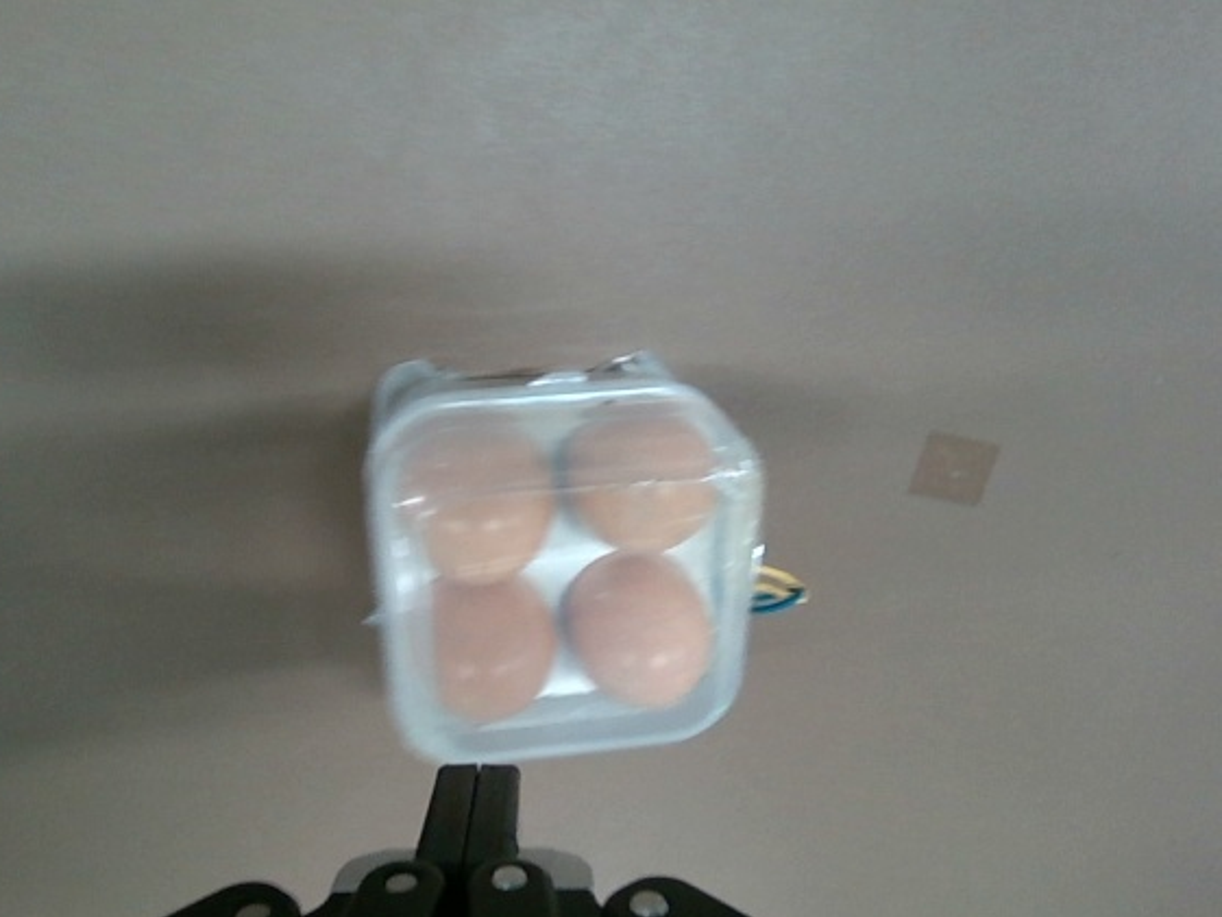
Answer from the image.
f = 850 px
Prompt: Find the true width of the tan egg at (639, 462).
[1] 3.7 cm
[2] 2.3 cm
[3] 1.4 cm
Response: [1]

Prompt: Give the depth of the tan egg at (639, 462) relative to the camera.
[1] 5.1 cm
[2] 8.2 cm
[3] 13.4 cm
[4] 21.8 cm
Response: [4]

